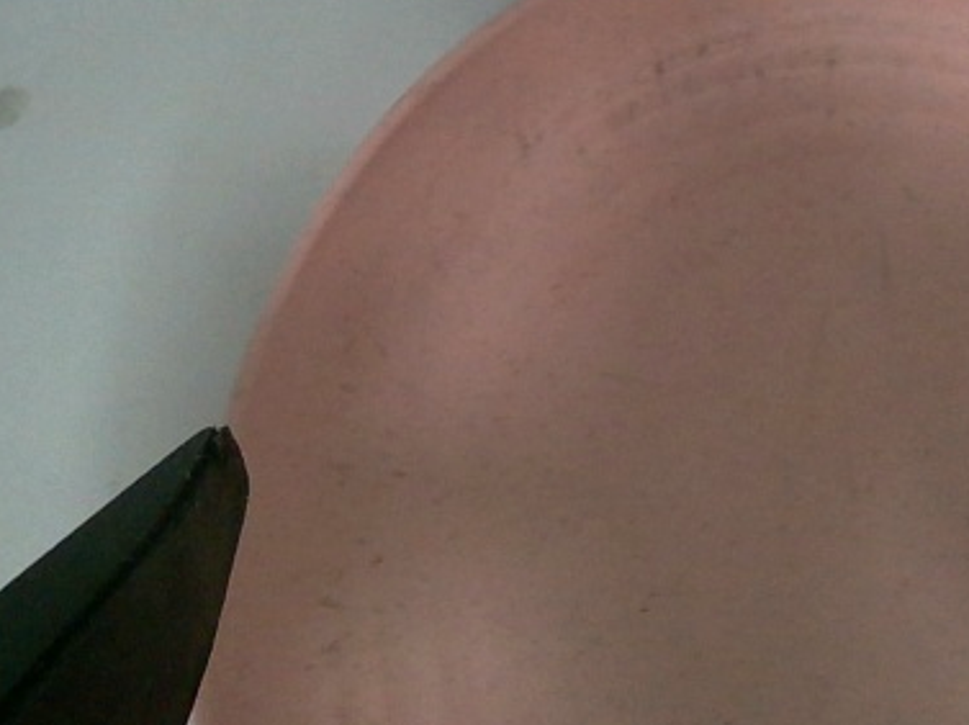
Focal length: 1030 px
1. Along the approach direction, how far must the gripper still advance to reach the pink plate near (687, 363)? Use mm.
~63 millimeters
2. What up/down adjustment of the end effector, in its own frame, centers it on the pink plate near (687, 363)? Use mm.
Down by 40 millimeters
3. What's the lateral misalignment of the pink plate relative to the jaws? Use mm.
Right by 15 millimeters
